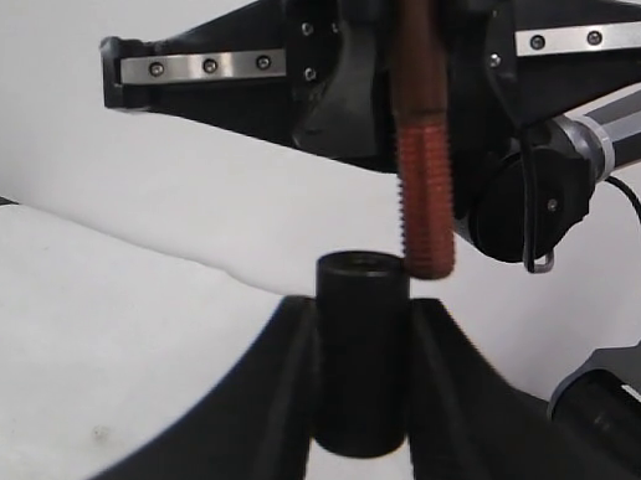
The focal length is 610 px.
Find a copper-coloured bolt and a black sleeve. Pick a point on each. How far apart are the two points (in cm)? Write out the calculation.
Copper-coloured bolt: at (421, 171), depth ≈ 10.4 cm
Black sleeve: at (360, 396), depth ≈ 10.4 cm
Offset in the image plane ≈ 3.9 cm
Depth offset = 10.4 − 10.4 = 0.0 cm
Straight-line distance = √(offset in the image plane² + depth offset²) = √(3.9² + 0.0²) = 3.9 cm
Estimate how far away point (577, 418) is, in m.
0.443
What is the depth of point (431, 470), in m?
0.089
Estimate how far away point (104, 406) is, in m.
0.496
